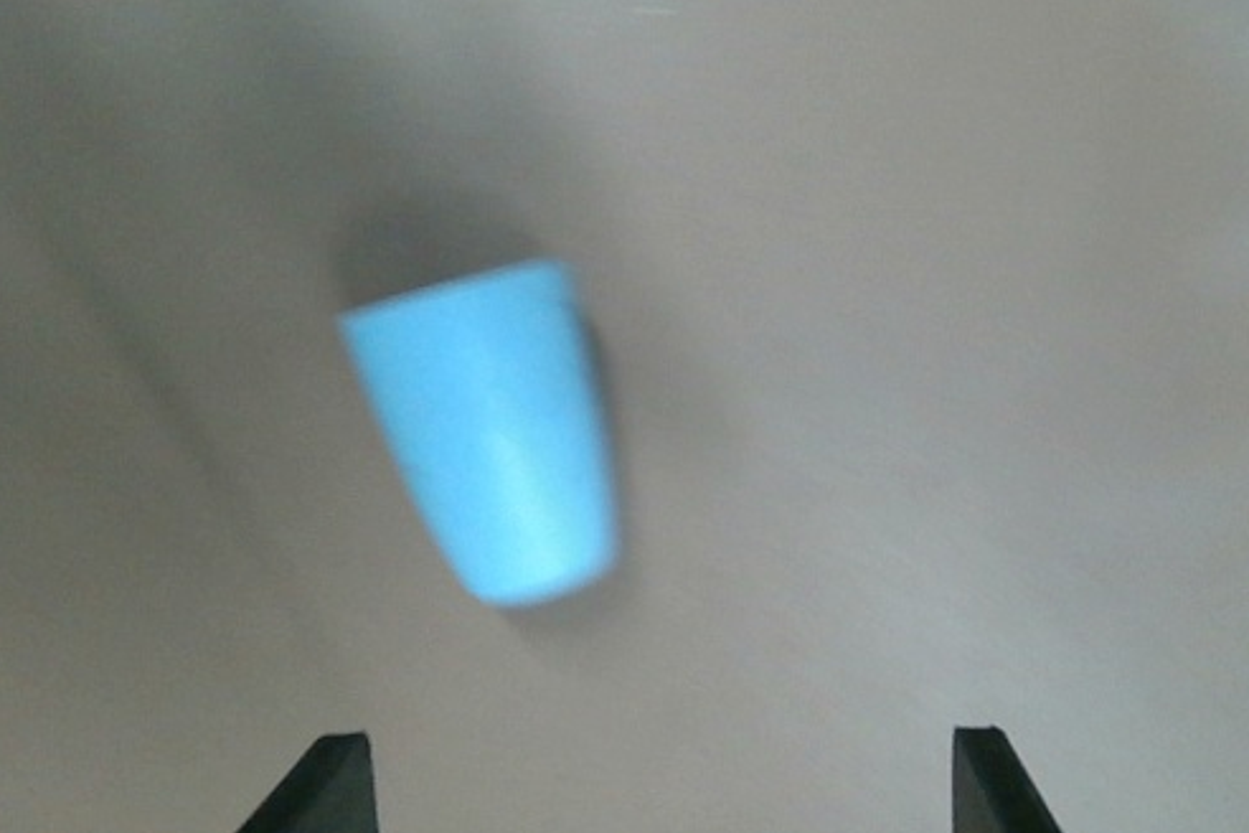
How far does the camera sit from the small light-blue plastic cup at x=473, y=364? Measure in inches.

12.3 inches.

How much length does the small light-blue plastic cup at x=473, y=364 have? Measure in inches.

4.3 inches.

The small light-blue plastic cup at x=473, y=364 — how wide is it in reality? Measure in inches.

2.7 inches.

